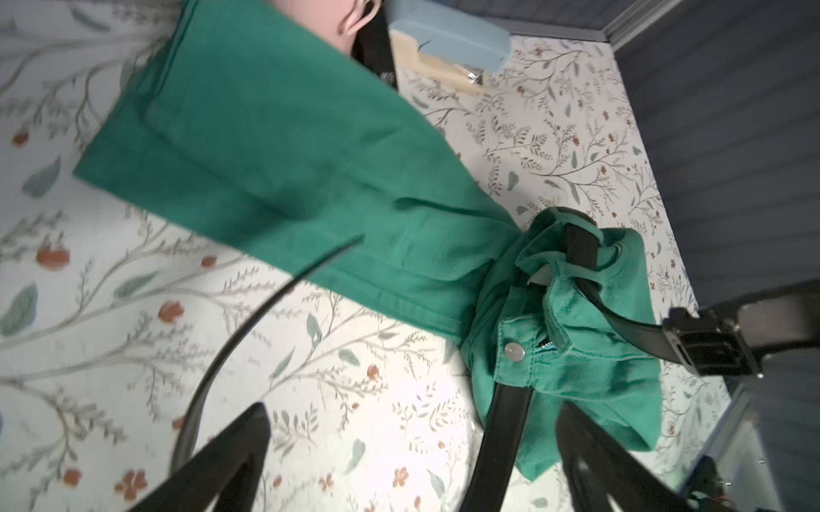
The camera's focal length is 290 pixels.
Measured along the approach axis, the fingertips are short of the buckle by 5.1 centimetres.
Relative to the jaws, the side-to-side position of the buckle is 15.6 centimetres right.
